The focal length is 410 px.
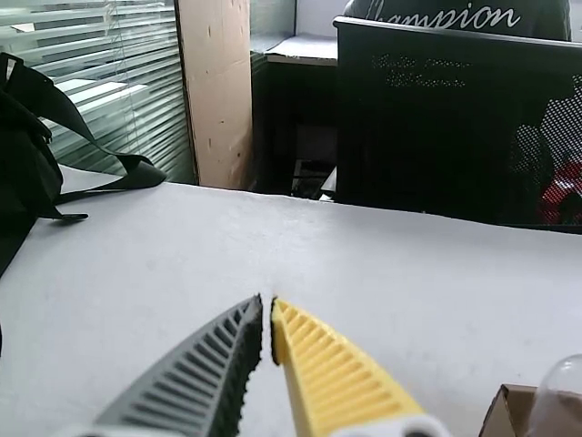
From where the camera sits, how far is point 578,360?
0.615 feet

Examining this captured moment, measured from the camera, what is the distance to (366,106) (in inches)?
21.77

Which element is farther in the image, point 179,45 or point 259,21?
point 259,21

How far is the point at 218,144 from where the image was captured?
3.987 feet

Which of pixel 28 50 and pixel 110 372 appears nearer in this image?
pixel 110 372

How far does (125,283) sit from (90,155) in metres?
0.422

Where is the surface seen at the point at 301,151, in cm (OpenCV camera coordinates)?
(4.9, -32.6, 196.0)

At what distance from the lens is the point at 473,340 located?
315mm

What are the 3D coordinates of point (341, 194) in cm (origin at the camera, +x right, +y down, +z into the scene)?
(8.3, -4.2, 67.5)

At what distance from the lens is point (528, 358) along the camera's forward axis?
11.87 inches

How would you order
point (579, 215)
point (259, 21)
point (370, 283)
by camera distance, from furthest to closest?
point (259, 21), point (579, 215), point (370, 283)

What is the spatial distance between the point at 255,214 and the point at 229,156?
2.914 feet

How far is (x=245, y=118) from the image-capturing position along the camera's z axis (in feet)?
4.690

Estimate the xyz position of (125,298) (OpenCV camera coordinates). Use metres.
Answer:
(-0.138, 0.065, 0.342)

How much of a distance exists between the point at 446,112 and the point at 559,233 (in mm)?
196

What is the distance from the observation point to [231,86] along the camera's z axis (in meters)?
1.253

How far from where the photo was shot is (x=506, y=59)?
1.525 feet

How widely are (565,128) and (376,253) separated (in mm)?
338

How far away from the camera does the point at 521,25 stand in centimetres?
68.8

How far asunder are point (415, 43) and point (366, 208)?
19.7 centimetres

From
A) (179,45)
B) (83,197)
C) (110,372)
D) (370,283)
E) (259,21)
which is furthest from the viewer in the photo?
(259,21)

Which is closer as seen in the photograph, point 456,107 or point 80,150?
point 456,107

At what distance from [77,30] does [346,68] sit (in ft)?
1.512
